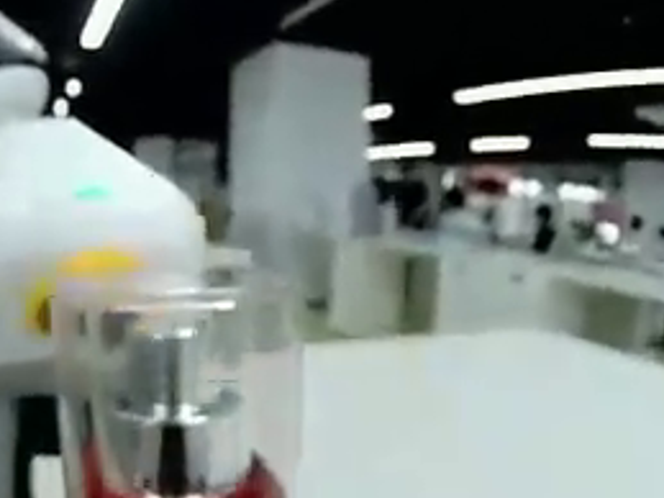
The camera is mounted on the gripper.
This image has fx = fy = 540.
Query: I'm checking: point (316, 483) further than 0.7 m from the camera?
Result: No
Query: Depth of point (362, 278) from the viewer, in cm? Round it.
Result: The depth is 383 cm.
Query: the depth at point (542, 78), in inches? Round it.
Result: Depth: 184 in.
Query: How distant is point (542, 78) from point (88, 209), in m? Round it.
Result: Approximately 5.27 m.
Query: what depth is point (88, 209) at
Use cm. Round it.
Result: Estimated at 10 cm.
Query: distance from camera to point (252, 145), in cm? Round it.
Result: It's roughly 468 cm from the lens.
